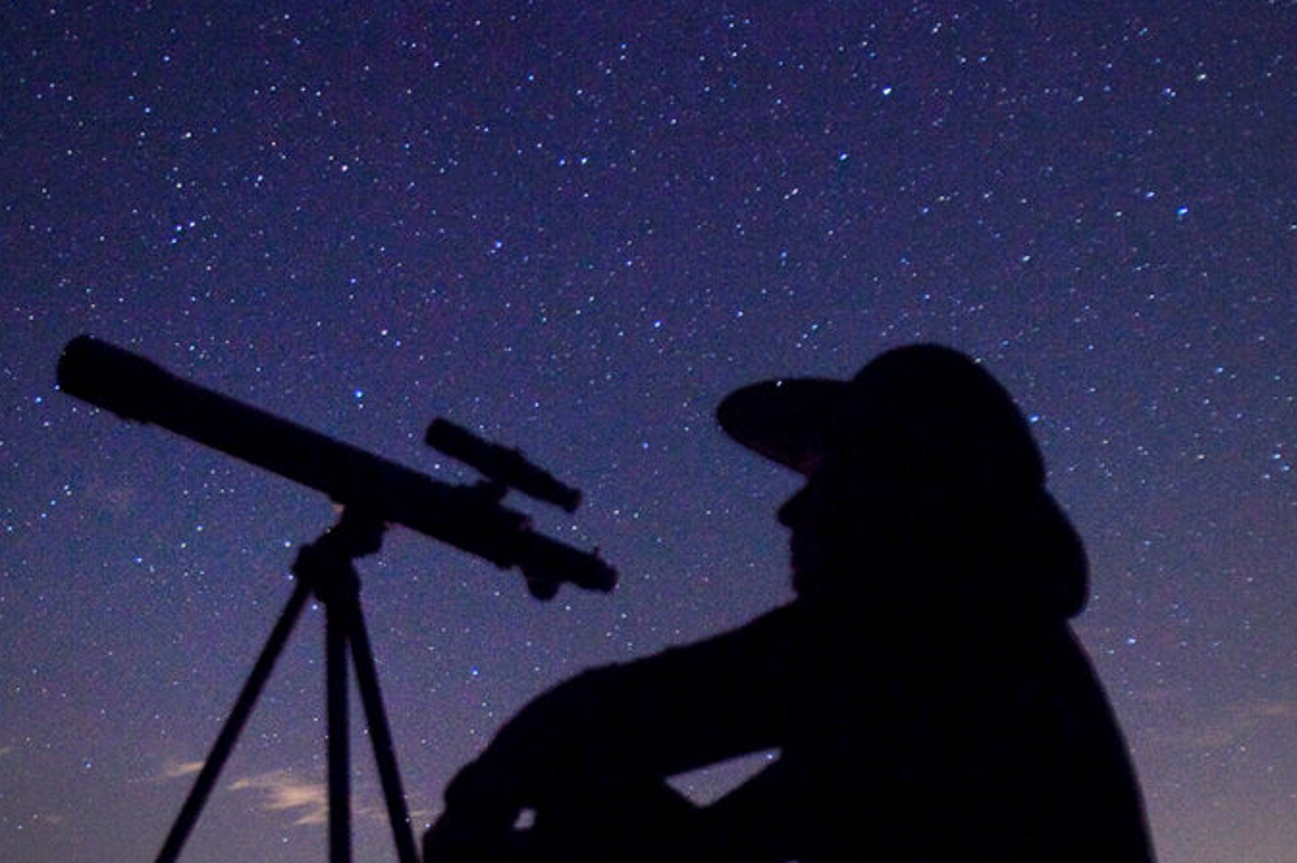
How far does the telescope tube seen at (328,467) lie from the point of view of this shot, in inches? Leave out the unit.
55.9
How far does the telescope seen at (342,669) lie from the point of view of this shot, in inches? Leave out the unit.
55.7
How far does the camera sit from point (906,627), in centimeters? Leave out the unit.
92.3
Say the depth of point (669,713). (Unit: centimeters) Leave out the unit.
94.0
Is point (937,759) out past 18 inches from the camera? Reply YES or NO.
YES
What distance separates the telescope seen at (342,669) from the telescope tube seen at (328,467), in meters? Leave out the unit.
0.220
